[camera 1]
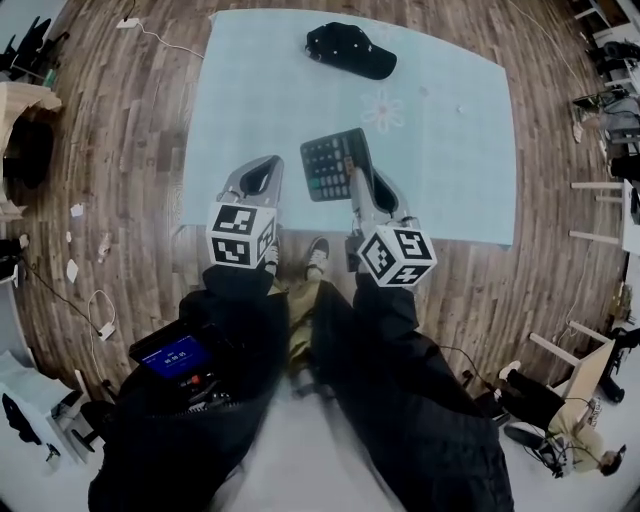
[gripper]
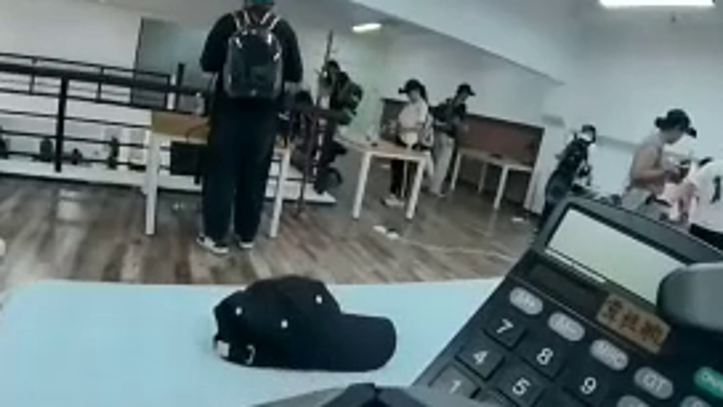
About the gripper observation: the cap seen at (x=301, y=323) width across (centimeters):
13.9
